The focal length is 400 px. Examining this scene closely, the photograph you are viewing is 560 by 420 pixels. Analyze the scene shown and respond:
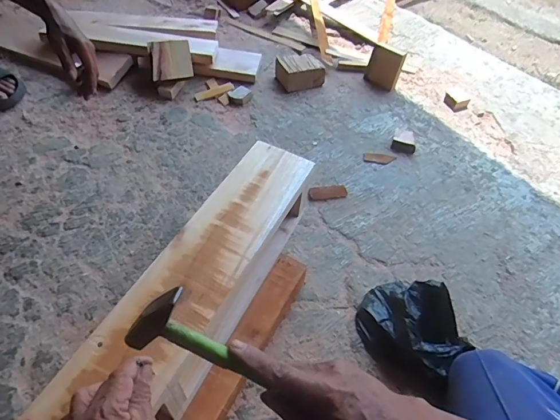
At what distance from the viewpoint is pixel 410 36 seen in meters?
1.365

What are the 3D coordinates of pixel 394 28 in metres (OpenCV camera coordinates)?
(0.396, -0.625, 1.367)

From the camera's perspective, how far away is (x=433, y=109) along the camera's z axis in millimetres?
1127

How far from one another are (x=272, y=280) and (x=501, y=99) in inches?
36.92

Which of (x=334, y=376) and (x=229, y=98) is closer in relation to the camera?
(x=334, y=376)

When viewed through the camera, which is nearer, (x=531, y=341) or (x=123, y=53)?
(x=531, y=341)

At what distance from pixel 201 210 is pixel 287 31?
0.992 meters

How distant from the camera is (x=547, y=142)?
3.531ft

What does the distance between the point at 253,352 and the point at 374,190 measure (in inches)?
26.04

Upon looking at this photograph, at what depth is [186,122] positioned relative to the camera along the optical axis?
3.395ft

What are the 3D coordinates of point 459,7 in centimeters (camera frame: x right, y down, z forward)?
(76.6, -86.4, 169.2)

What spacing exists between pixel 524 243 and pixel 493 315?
0.214 meters

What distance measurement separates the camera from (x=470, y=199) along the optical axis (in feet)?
3.040

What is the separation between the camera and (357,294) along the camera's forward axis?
75.4cm

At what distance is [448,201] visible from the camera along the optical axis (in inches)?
36.20

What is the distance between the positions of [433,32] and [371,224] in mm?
910

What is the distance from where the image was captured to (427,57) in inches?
51.38

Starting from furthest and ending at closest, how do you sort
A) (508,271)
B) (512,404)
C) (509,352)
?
(508,271) > (509,352) > (512,404)

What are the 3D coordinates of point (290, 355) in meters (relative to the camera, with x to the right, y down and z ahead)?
(0.018, 0.248, 0.674)

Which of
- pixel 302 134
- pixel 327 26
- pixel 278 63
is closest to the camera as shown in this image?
pixel 302 134

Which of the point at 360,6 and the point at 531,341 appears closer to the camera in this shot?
the point at 531,341

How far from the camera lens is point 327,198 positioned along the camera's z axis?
2.924 ft

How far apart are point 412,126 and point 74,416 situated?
978mm
